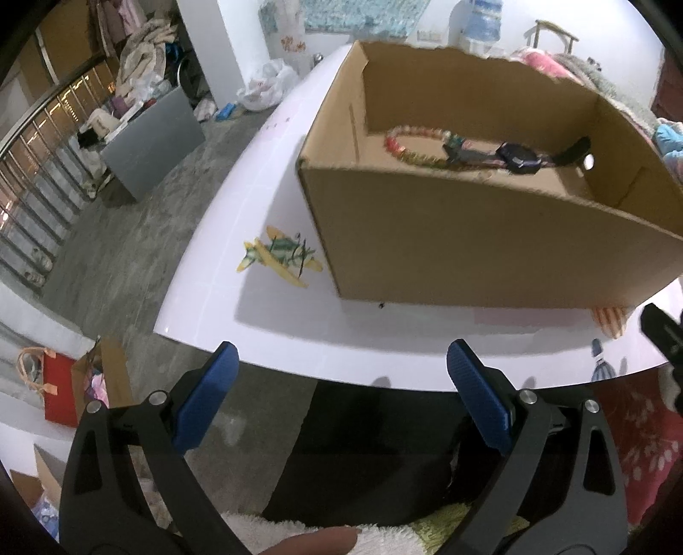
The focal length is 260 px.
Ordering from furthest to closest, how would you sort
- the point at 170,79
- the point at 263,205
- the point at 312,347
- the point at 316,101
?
1. the point at 170,79
2. the point at 316,101
3. the point at 263,205
4. the point at 312,347

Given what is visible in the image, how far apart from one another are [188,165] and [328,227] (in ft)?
4.598

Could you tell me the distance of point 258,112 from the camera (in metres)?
1.316

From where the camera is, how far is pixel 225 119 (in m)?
1.341

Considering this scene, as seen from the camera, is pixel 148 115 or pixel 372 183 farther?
pixel 148 115

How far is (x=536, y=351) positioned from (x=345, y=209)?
0.162m

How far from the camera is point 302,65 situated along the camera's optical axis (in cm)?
143.1

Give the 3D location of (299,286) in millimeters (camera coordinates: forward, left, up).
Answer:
(186, 31, -11)

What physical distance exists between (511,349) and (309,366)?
0.444 feet

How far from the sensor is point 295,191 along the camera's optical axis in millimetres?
234

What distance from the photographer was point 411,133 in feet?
0.841

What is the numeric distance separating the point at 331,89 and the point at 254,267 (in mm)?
140

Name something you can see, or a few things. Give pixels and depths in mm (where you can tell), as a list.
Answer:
- multicoloured bead bracelet [410,145]
- grey cabinet [149,141]: 928 mm
- dark purple smartwatch [518,157]: 209 mm
- plane [279,256]: 201 mm
- open cardboard box [470,239]: 99 mm

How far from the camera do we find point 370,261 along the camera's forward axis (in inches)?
5.08

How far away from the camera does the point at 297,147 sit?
0.270m

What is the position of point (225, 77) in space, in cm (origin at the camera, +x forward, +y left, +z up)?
(120.6, 75.1, 124.0)

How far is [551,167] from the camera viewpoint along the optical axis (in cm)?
21.9

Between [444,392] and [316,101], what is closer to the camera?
[444,392]
